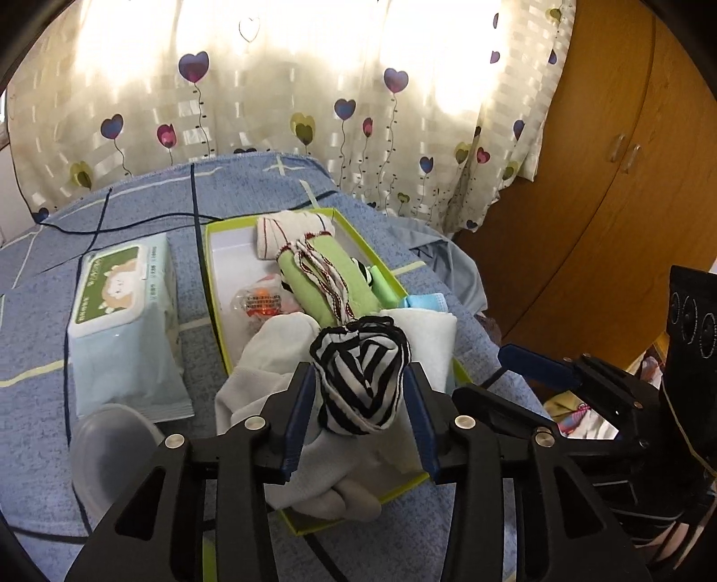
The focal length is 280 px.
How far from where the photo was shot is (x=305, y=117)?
0.466m

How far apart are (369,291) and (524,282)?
2.656ft

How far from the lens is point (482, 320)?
70.6 centimetres

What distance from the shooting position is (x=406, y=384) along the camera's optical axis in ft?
0.370

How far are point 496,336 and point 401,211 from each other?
45.8 centimetres

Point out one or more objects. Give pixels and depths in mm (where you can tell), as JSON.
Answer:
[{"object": "green rolled cloth", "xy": [310, 289], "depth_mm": 199}, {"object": "white garment", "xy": [274, 358], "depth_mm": 152}, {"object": "small clear packet", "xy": [258, 301]}, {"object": "black-and-white striped roll", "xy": [361, 376], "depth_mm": 132}]

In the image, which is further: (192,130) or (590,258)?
(590,258)

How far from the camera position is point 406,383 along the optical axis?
11.3cm

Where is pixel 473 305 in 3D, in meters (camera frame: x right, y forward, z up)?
(0.308, 0.676, -0.014)

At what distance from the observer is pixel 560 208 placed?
62.7 cm

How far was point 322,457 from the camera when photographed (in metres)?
0.110

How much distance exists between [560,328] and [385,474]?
0.869 metres

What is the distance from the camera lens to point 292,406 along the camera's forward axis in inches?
3.41

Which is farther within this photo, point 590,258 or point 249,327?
point 590,258

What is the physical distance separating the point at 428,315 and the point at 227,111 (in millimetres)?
491

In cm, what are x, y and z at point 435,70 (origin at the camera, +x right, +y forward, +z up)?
(18.2, 44.4, 52.7)

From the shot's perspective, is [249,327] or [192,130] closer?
[249,327]

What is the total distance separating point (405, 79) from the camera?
1.550 ft
